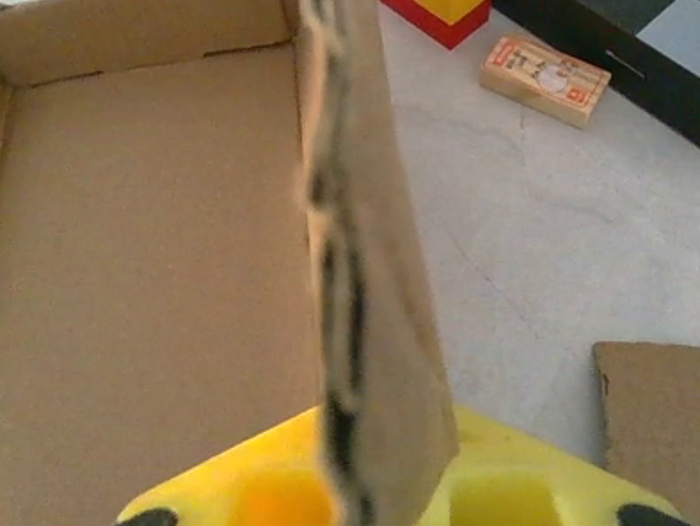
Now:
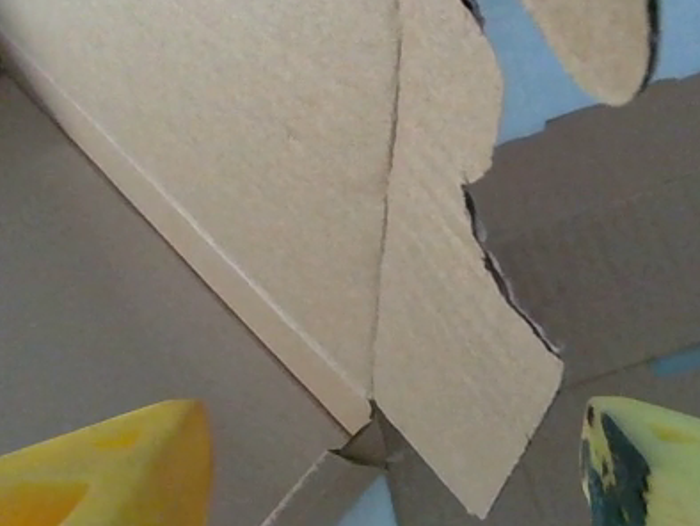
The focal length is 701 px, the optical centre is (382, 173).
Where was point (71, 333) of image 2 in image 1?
[202, 359]
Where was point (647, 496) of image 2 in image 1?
on the gripper
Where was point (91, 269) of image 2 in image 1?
[238, 304]
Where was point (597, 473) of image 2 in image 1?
on the gripper
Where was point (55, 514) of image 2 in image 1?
on the gripper
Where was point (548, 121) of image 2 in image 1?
out of view
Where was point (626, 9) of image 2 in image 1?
moved
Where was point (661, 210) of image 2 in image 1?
out of view
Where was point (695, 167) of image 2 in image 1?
out of view
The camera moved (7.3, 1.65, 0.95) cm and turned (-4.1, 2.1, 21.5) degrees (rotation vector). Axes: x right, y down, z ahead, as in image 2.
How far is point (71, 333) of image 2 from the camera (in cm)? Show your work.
Match in image 1: (202, 359)
Lens distortion: small
Without the rotation = (202, 359) rotated by (4.1, -2.1, -21.5) degrees = (250, 365)
Disparity in x = 250 - 71 = 179 px
Pixels from centre = 250 - 382 = -132 px
Depth = (focal length * move right - pixels from centre * move ahead) / disparity = (701 * 7.3 - (-132) * 0.95) / 179 = (5117.3 - (-125.4)) / 179 = 5242.7 / 179 = 29.3 cm
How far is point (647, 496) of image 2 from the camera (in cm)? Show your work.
Match in image 1: it moves with the camera, so can't triangulate
Depth ≈ 7.5 cm
